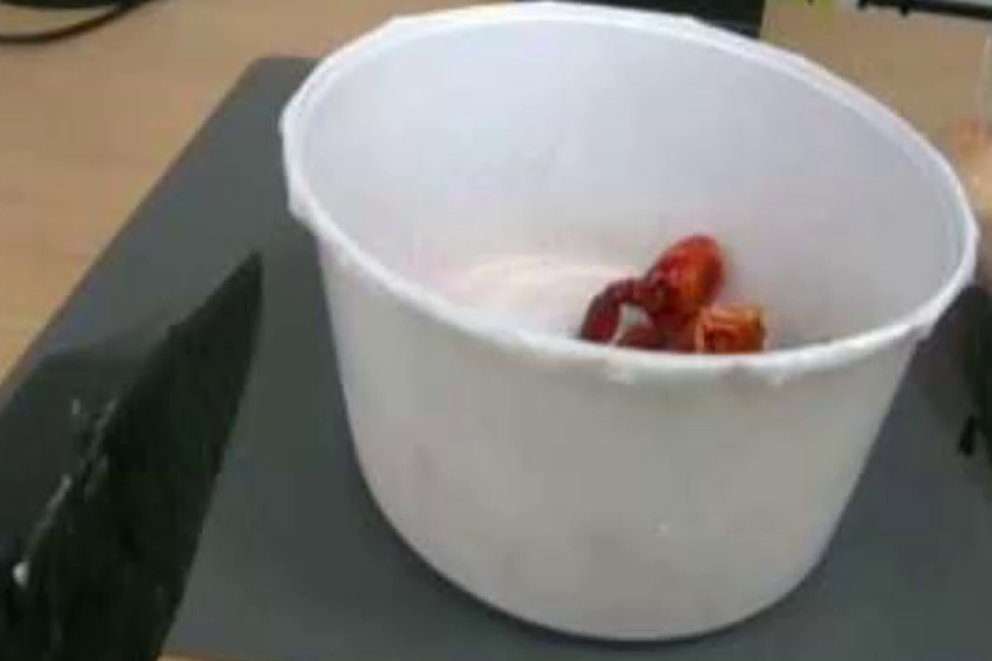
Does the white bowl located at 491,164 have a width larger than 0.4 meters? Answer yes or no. No.
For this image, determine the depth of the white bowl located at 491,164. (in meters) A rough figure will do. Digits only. 0.42
